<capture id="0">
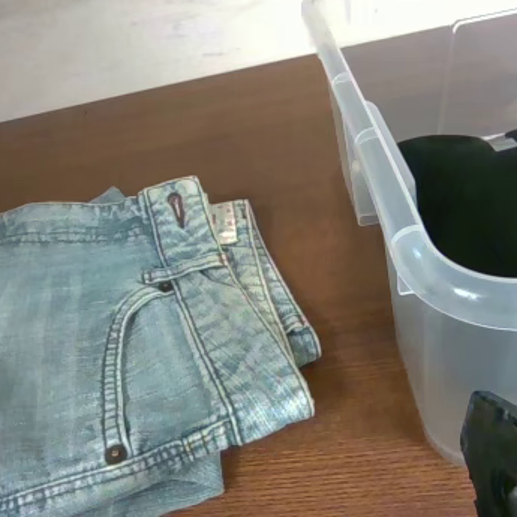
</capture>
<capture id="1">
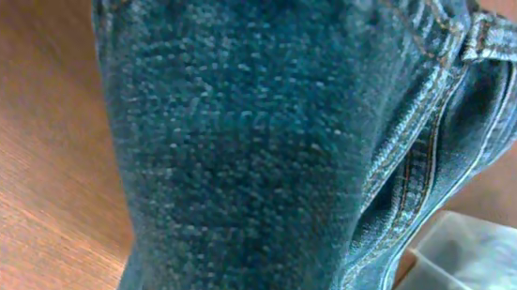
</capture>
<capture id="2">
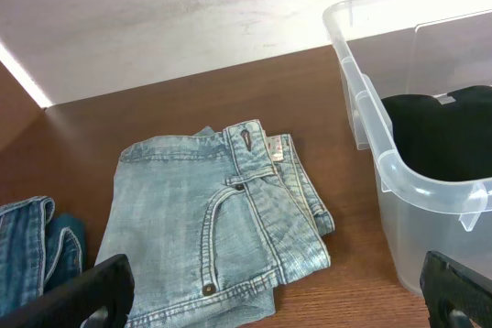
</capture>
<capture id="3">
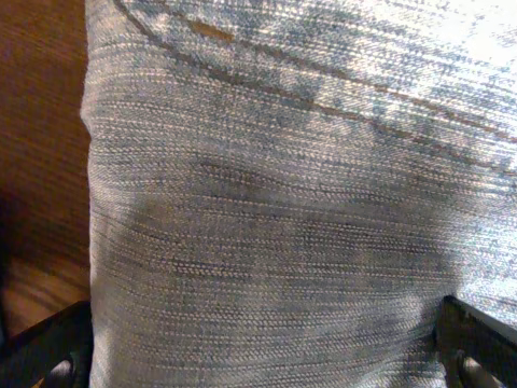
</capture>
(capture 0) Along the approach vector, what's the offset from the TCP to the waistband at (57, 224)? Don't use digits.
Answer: Two hundred forty millimetres
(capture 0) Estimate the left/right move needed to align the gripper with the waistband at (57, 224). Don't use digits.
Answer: Left: one hundred twenty millimetres
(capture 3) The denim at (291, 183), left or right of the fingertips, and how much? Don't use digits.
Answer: Right: five millimetres
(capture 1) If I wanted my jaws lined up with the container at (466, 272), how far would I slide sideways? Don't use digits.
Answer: Right: two hundred forty-one millimetres
